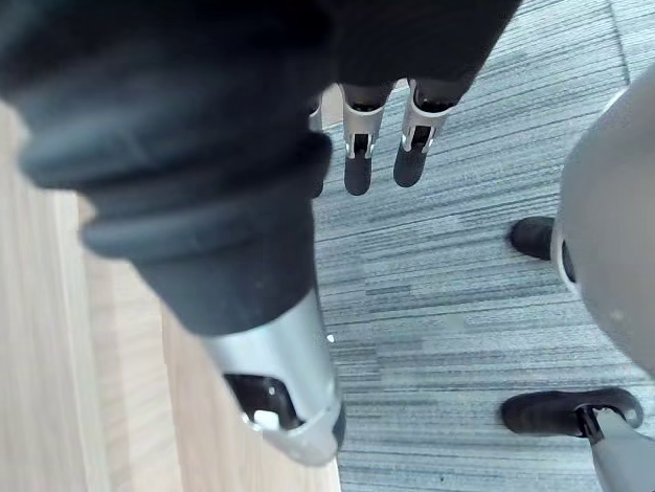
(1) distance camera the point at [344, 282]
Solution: Approximately 0.650 m.
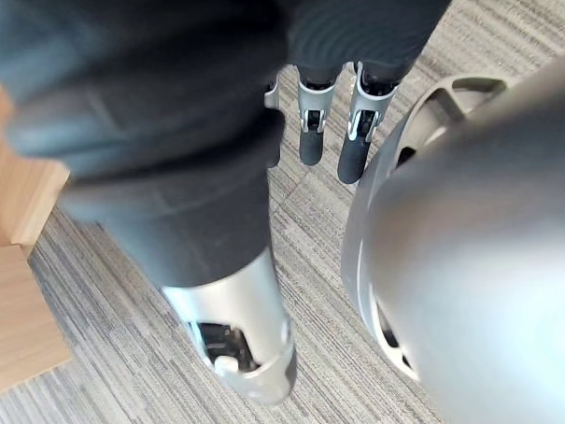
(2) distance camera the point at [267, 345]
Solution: Approximately 0.062 m.
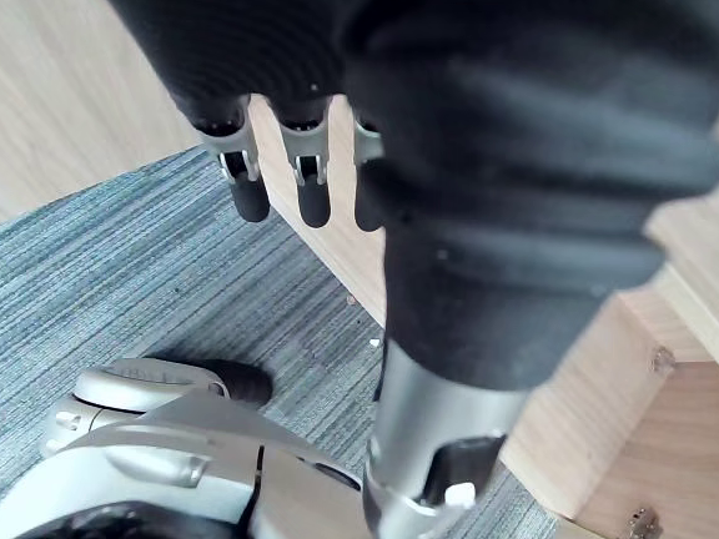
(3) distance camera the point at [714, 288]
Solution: Approximately 0.212 m.
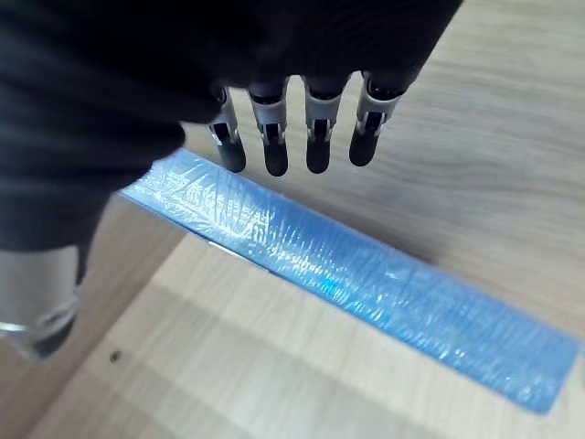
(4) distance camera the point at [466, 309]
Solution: Approximately 0.137 m.
